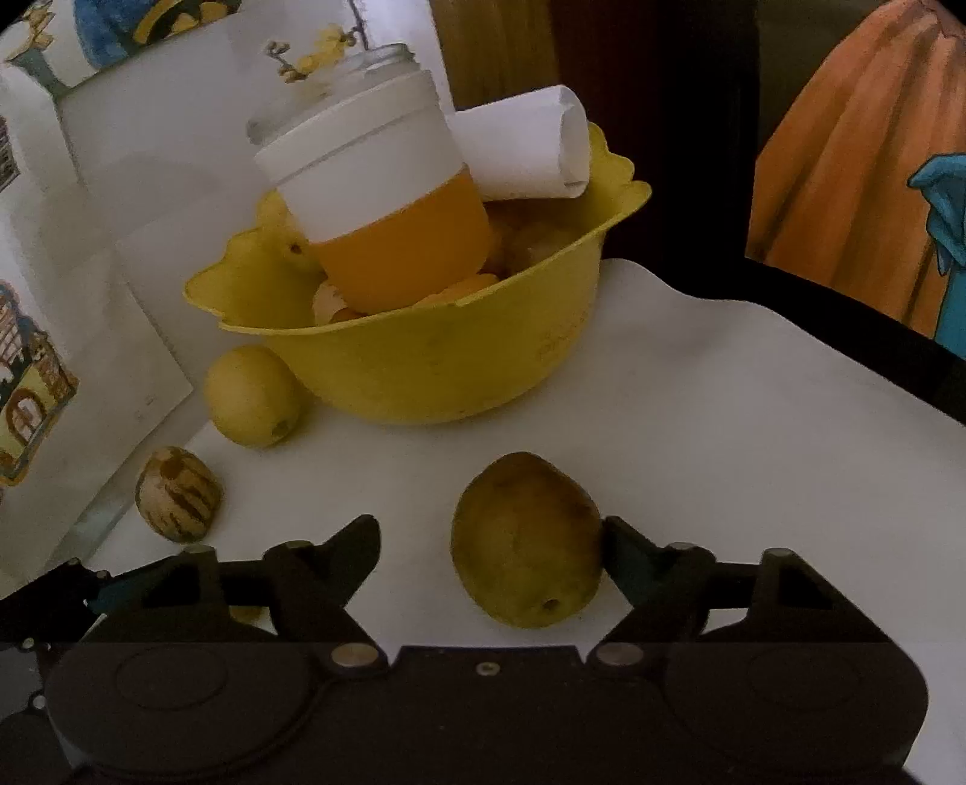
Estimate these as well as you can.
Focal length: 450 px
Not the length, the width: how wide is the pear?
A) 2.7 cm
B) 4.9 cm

B

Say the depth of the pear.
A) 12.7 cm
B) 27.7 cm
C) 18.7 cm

A

